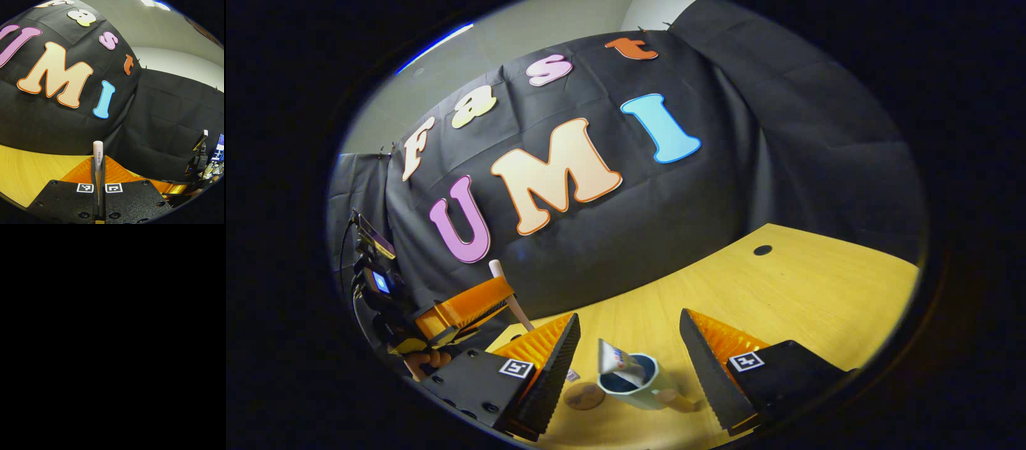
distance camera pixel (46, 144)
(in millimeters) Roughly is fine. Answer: The depth is 414 millimeters.
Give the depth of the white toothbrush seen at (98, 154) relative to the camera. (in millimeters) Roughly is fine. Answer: It's 119 millimeters away.
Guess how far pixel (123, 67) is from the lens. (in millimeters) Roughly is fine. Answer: About 789 millimeters from the camera.
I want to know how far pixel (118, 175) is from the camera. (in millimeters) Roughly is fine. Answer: Maybe 81 millimeters.
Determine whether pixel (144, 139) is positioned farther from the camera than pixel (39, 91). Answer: yes
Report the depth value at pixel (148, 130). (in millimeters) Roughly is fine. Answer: Roughly 872 millimeters from the viewpoint.
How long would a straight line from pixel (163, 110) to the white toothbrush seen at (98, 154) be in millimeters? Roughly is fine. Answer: approx 889 millimeters
